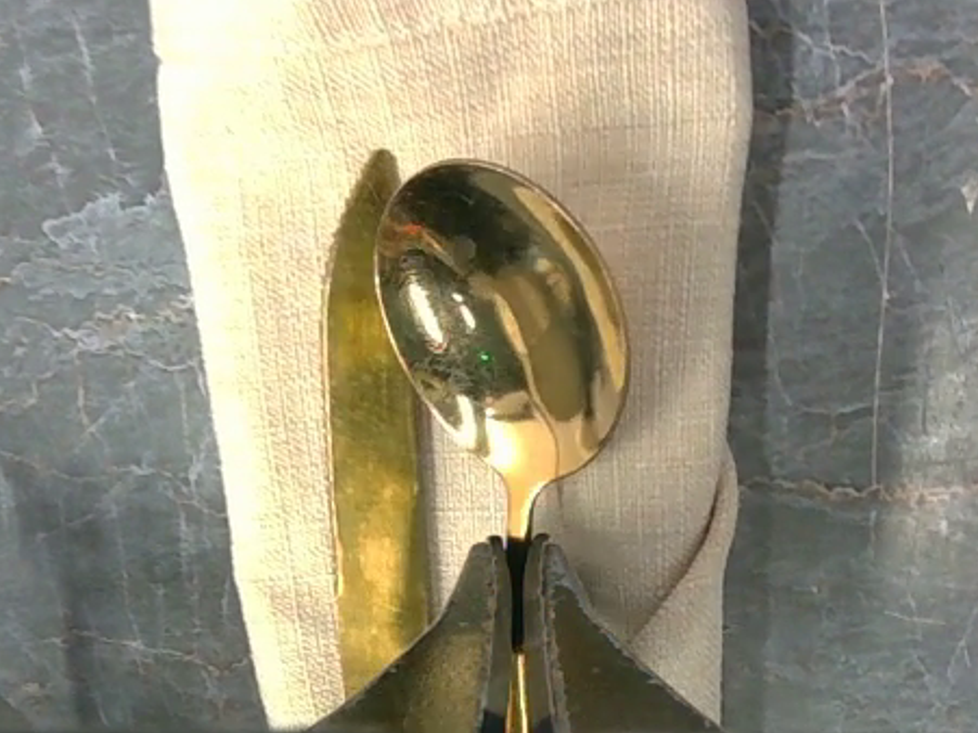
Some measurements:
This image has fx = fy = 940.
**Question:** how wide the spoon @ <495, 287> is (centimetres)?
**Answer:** 2.9 centimetres

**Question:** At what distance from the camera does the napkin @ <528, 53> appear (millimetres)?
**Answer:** 129 millimetres

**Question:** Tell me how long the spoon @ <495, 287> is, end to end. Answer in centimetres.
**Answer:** 4.4 centimetres

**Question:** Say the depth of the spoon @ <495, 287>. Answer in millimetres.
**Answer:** 120 millimetres

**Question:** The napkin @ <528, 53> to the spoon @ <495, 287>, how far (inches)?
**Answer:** 1.4 inches

